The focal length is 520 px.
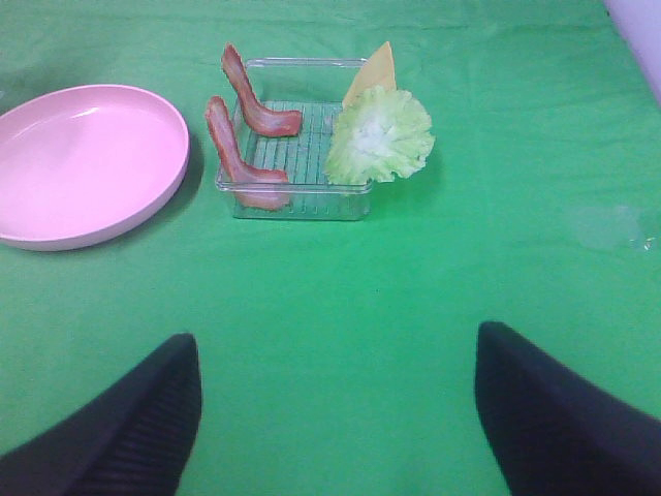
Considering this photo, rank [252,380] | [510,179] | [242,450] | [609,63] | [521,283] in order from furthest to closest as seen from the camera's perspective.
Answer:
[609,63] → [510,179] → [521,283] → [252,380] → [242,450]

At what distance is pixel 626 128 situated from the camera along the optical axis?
536 mm

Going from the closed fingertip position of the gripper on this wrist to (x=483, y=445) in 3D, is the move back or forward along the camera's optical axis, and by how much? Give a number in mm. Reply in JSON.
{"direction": "forward", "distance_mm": 214}

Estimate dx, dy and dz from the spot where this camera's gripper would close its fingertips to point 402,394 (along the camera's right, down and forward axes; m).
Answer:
(0.049, 0.083, 0.237)

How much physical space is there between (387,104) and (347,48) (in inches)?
8.25

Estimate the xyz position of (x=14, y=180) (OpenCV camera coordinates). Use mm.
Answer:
(-291, -45, 481)

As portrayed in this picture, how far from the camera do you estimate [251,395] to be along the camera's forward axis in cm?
35.8

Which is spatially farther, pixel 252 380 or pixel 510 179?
pixel 510 179

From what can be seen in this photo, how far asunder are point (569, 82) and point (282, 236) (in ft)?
1.251

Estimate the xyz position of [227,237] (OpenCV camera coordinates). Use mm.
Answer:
(-89, 7, 448)

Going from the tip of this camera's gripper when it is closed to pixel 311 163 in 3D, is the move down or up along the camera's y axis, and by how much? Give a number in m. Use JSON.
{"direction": "up", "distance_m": 0.095}

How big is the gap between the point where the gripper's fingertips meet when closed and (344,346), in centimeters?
26.6

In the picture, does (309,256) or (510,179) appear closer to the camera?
(309,256)

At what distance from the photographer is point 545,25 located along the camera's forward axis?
66.3 cm

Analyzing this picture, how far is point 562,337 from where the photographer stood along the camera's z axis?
0.384 metres

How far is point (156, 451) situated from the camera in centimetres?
9.2

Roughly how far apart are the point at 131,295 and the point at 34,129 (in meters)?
0.238

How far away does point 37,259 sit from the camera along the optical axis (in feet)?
1.423

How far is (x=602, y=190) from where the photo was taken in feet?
1.574

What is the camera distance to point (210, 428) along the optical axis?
0.344 metres

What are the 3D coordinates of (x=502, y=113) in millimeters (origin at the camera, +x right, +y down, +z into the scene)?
(183, -123, 553)

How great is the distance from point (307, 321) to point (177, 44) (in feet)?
1.394

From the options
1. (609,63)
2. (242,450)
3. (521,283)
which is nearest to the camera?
(242,450)

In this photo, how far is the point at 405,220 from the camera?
45.9 centimetres

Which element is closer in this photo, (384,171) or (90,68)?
(384,171)

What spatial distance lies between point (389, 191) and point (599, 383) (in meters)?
0.227

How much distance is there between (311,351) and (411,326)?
7.8 centimetres
